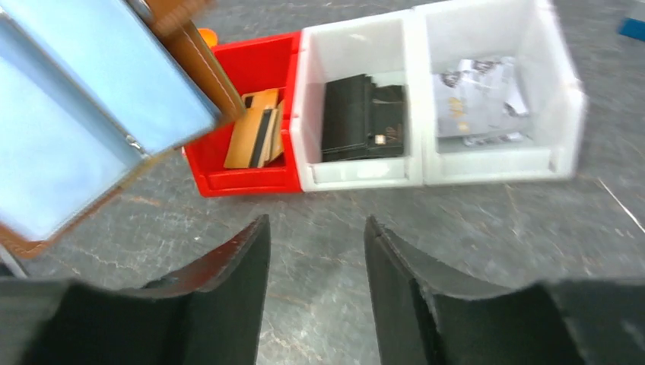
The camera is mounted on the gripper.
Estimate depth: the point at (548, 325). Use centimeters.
3.4
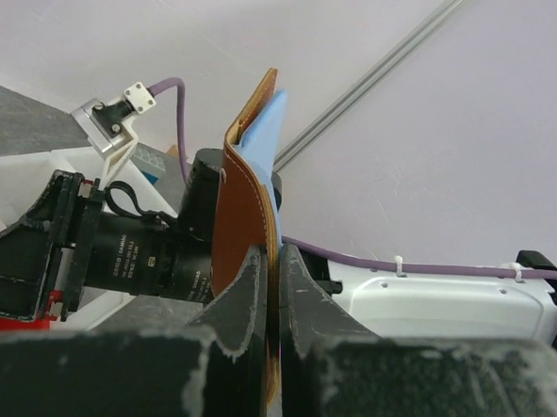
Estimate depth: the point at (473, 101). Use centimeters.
85.1
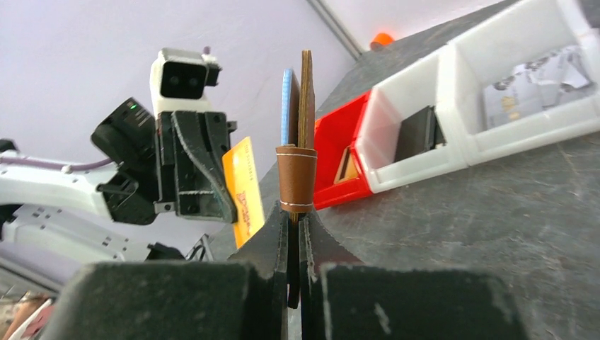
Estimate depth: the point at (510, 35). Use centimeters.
36.4
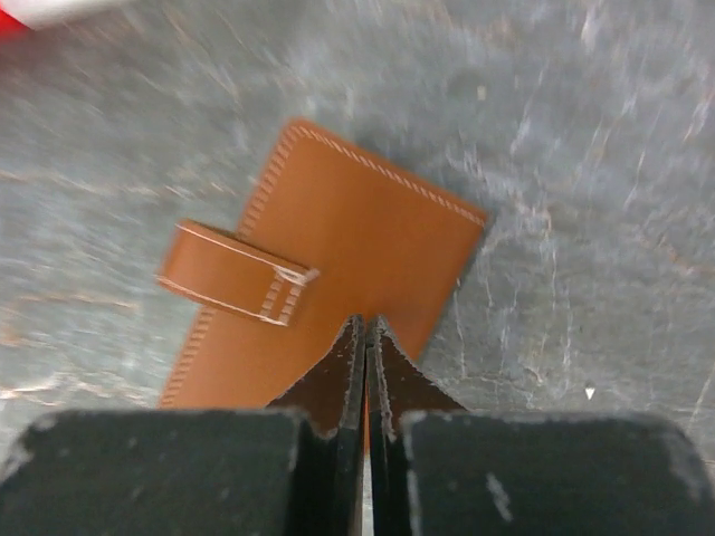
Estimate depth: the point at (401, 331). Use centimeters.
16.0
